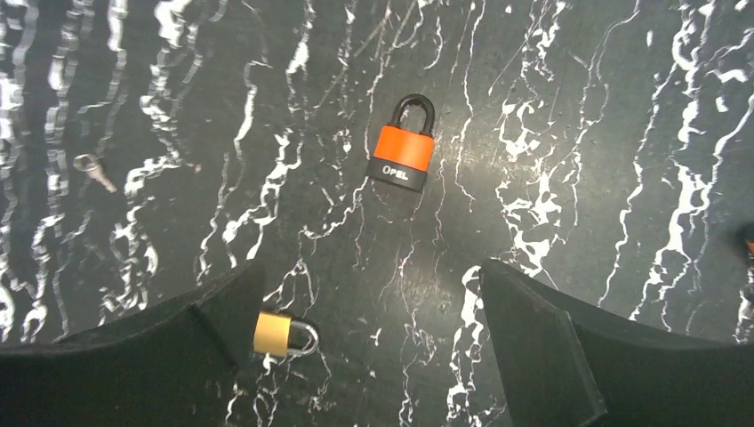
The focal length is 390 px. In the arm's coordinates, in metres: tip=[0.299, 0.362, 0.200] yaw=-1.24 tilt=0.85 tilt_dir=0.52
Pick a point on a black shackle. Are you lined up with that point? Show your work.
Black shackle: pixel (412, 100)
Going straight down, the gripper lands at: (417, 231)
Offset right in the picture ~ -0.002 m
Offset up in the picture ~ 0.104 m
Picture right, in the arm's axes = (cos(yaw), sin(yaw)) = (cos(-1.24), sin(-1.24)) = (0.325, -0.946)
Picture up, in the arm's axes = (-sin(yaw), cos(yaw)) = (0.946, 0.325)
Move = offset right * picture right + offset up * picture up = -0.002 * (0.325, -0.946) + 0.104 * (0.946, 0.325) = (0.098, 0.036) m
Target = tip + move = (0.299, 0.362) + (0.098, 0.036) = (0.397, 0.398) m
Distance to move = sqrt(0.098**2 + 0.036**2) = 0.104 m
Lined up (within 0.02 m)? 0.104 >= 0.02, so no
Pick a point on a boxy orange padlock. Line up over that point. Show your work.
Boxy orange padlock: pixel (399, 162)
Going straight down, the gripper lands at: (417, 231)
Offset right in the picture ~ -0.011 m
Offset up in the picture ~ 0.054 m
Picture right, in the arm's axes = (cos(yaw), sin(yaw)) = (cos(-1.24), sin(-1.24)) = (0.325, -0.946)
Picture up, in the arm's axes = (-sin(yaw), cos(yaw)) = (0.946, 0.325)
Move = offset right * picture right + offset up * picture up = -0.011 * (0.325, -0.946) + 0.054 * (0.946, 0.325) = (0.048, 0.028) m
Target = tip + move = (0.299, 0.362) + (0.048, 0.028) = (0.347, 0.390) m
Distance to move = sqrt(0.048**2 + 0.028**2) = 0.056 m
Lined up to begin with (within 0.02 m)? 0.056 >= 0.02, so no
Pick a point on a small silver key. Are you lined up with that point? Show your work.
Small silver key: pixel (87, 165)
Going straight down, the gripper lands at: (417, 231)
Offset right in the picture ~ -0.313 m
Offset up in the picture ~ 0.062 m
Picture right, in the arm's axes = (cos(yaw), sin(yaw)) = (cos(-1.24), sin(-1.24)) = (0.325, -0.946)
Picture up, in the arm's axes = (-sin(yaw), cos(yaw)) = (0.946, 0.325)
Move = offset right * picture right + offset up * picture up = -0.313 * (0.325, -0.946) + 0.062 * (0.946, 0.325) = (-0.043, 0.316) m
Target = tip + move = (0.299, 0.362) + (-0.043, 0.316) = (0.256, 0.678) m
Distance to move = sqrt((-0.043)**2 + 0.316**2) = 0.319 m
Lined up (within 0.02 m)? 0.319 >= 0.02, so no
